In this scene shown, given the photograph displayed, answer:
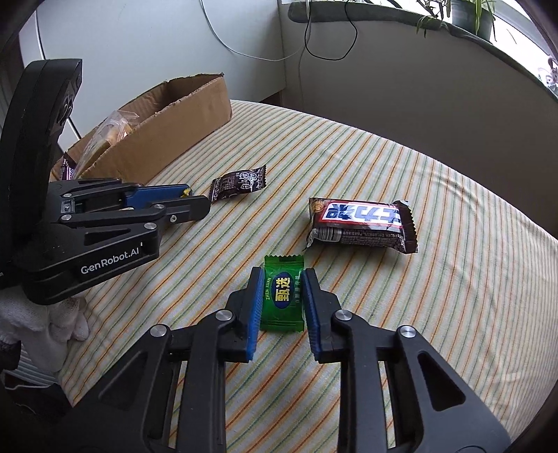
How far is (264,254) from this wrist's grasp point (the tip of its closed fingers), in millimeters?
20

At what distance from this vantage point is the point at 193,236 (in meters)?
0.152

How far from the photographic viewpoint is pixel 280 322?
108 millimetres

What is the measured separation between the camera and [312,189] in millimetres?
168

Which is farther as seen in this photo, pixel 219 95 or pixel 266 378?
pixel 219 95

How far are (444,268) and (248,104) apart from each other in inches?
12.04

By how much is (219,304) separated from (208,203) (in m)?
0.078

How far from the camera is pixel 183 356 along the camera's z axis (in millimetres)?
62

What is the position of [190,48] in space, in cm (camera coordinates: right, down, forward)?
(-19.2, -36.8, 32.1)

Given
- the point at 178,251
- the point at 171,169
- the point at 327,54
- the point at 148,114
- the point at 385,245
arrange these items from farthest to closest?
the point at 327,54, the point at 148,114, the point at 171,169, the point at 178,251, the point at 385,245

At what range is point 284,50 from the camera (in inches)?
20.56

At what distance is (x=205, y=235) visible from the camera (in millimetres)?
152

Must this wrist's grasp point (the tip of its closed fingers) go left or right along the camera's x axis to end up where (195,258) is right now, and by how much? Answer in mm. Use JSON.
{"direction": "left", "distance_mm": 61}

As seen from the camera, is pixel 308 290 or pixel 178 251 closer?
pixel 308 290

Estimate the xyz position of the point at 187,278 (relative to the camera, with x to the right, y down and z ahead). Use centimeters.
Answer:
(-6.3, 3.9, 13.2)

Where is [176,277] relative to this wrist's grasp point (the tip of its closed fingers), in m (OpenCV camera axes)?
(-0.073, 0.003, 0.003)

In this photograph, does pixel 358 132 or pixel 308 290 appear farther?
pixel 358 132

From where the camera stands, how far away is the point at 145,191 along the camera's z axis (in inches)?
5.51

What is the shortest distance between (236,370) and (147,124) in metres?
0.208

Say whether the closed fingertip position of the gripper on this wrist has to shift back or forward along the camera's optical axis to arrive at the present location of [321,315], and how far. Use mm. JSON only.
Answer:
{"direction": "back", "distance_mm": 51}

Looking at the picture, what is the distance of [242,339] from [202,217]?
0.364 ft

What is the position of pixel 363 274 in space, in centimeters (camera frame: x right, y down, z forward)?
(5.2, 3.4, 12.4)

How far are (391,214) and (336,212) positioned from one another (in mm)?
37

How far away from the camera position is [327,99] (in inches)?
22.39

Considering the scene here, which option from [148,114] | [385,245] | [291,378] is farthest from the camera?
[148,114]

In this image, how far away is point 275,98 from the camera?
0.662 metres

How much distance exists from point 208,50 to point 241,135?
1.121ft
